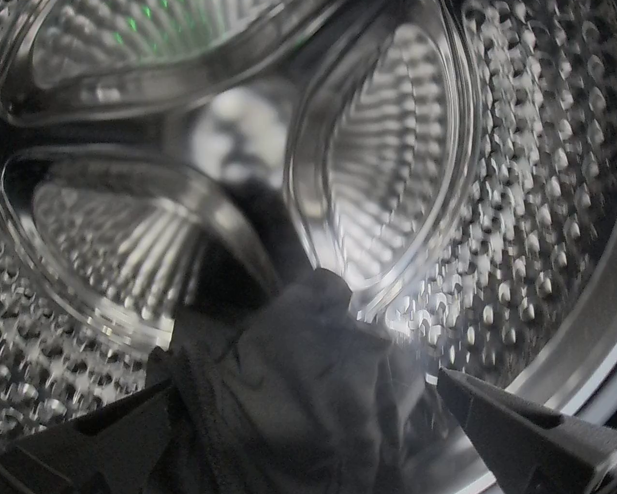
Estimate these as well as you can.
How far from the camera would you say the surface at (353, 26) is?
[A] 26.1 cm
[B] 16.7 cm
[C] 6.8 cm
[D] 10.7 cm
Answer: [B]
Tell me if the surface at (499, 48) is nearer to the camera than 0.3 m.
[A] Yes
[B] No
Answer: [A]
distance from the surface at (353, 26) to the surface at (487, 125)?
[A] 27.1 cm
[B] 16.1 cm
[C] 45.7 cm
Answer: [B]
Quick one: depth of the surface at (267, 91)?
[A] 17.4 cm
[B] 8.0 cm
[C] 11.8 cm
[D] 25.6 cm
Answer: [A]
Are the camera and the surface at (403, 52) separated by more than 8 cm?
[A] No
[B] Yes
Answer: [B]
